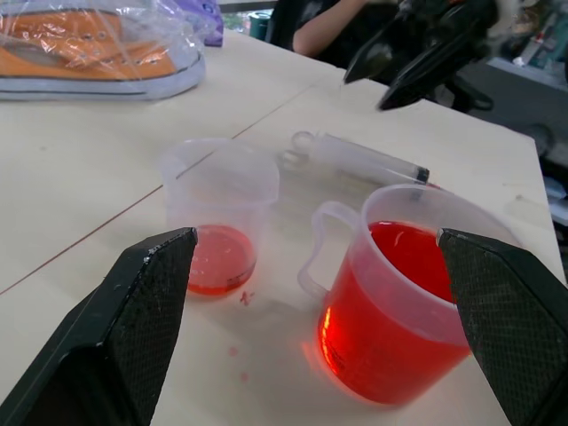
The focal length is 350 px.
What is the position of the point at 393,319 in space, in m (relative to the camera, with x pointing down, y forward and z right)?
(0.049, 0.164, 0.051)

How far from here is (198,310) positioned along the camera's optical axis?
237mm

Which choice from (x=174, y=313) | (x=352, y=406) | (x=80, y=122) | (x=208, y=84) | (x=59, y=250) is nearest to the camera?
(x=174, y=313)

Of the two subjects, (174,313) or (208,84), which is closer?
(174,313)

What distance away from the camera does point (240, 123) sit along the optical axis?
0.447 metres

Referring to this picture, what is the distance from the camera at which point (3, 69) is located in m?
0.374

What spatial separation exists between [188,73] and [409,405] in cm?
45.4

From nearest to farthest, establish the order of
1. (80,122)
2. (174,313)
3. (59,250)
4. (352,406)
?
(174,313)
(352,406)
(59,250)
(80,122)

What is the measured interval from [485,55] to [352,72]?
4.10 inches

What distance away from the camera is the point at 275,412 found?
7.68 inches

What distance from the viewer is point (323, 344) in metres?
0.226

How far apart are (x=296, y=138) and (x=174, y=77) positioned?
0.594ft

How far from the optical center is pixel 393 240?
0.217m

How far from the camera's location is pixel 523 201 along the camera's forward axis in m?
0.438

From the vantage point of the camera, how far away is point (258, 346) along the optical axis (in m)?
0.225

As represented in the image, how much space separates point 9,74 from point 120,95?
110 mm

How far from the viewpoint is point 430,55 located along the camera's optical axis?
0.240 m

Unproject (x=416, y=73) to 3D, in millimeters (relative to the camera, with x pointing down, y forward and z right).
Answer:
(-100, 242, 93)

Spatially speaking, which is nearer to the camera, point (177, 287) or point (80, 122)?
point (177, 287)

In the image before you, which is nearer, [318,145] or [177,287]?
[177,287]

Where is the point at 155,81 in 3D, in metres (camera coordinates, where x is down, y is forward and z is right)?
(-0.171, 0.437, -0.162)

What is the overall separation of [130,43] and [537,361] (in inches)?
20.10

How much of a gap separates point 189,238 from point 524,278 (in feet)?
0.257
